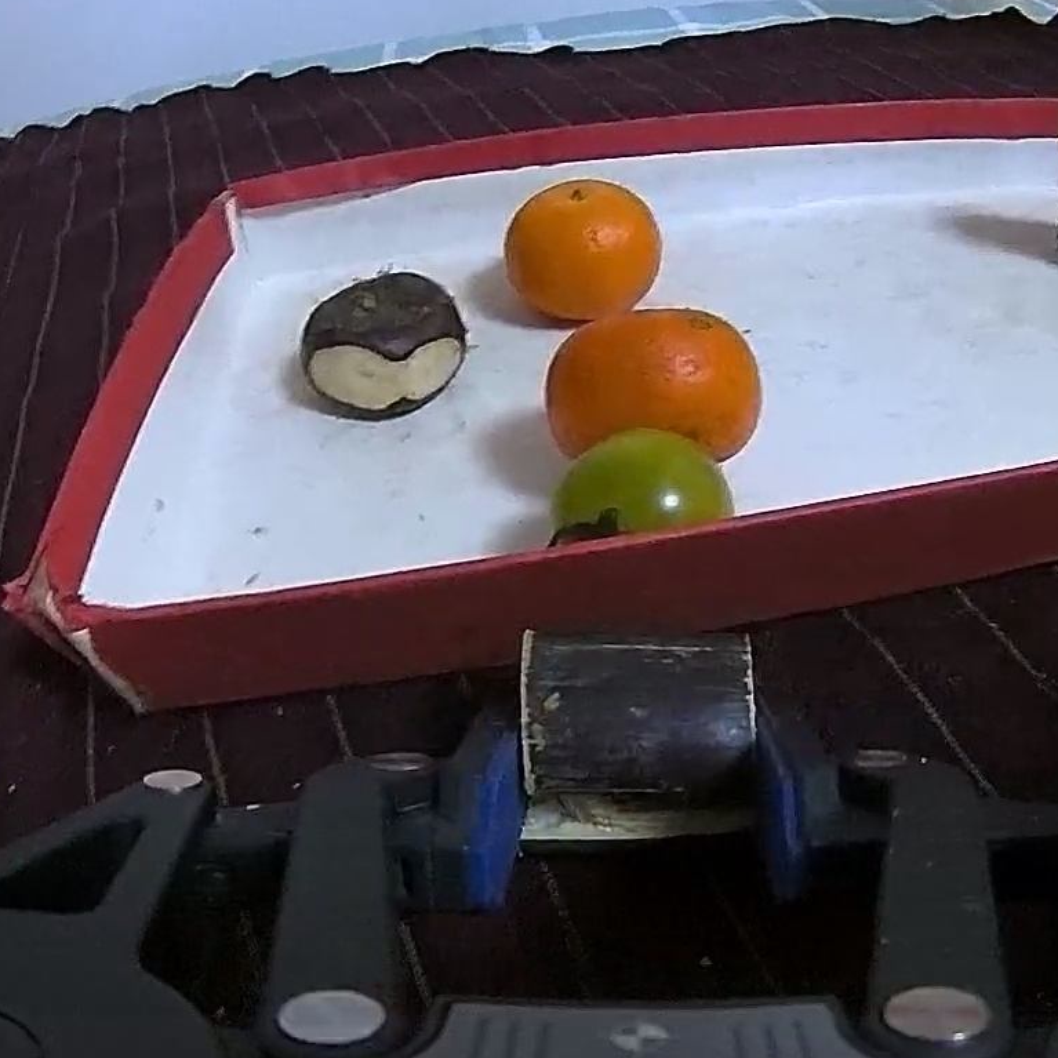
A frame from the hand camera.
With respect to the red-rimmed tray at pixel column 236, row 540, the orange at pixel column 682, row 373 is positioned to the right in the frame.
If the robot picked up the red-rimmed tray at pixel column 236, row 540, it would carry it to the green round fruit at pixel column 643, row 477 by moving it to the right in the frame.
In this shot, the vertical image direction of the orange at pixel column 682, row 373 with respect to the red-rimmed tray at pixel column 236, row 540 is up.
